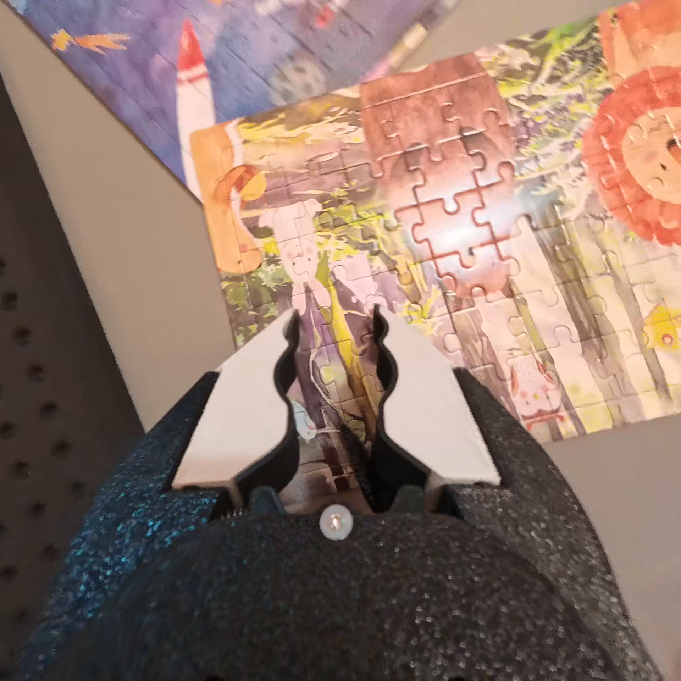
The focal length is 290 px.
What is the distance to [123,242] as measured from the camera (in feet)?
0.564

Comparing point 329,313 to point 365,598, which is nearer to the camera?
point 365,598

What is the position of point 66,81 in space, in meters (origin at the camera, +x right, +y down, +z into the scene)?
(-0.178, -0.169, 0.186)

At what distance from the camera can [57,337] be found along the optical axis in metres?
0.153

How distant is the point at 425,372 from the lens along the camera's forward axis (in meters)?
0.092

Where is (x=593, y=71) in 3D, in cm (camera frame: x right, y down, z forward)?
(14.0, -14.9, 15.9)

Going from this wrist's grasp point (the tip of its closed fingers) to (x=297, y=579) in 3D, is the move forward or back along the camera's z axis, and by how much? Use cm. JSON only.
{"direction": "back", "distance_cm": 10.8}

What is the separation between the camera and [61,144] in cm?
18.2

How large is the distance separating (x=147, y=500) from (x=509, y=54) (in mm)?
261

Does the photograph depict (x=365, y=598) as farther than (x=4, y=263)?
No

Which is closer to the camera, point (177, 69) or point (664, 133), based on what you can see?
point (664, 133)

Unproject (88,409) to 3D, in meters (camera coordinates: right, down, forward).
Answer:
(-0.131, 0.036, 0.148)

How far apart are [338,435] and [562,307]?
5.27 inches

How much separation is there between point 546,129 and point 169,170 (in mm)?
219

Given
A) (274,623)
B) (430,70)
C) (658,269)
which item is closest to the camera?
(274,623)

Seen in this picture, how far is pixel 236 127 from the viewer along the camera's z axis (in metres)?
0.173

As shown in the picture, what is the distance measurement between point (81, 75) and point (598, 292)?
1.102 ft

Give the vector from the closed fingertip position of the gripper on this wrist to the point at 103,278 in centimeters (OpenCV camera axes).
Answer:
(-14.1, -2.2, 1.9)

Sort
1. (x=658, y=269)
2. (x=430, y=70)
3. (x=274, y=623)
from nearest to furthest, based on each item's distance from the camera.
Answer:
(x=274, y=623)
(x=658, y=269)
(x=430, y=70)

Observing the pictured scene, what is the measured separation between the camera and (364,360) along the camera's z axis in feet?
0.504

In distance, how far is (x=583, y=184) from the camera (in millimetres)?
153

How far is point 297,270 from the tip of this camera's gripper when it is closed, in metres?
0.035

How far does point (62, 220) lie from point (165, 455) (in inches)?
7.82

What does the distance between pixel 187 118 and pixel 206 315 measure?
124 millimetres

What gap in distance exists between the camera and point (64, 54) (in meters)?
0.188

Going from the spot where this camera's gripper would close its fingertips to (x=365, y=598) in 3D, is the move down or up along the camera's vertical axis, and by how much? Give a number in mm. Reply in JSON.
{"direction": "down", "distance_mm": 54}

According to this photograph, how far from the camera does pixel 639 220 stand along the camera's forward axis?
149 mm
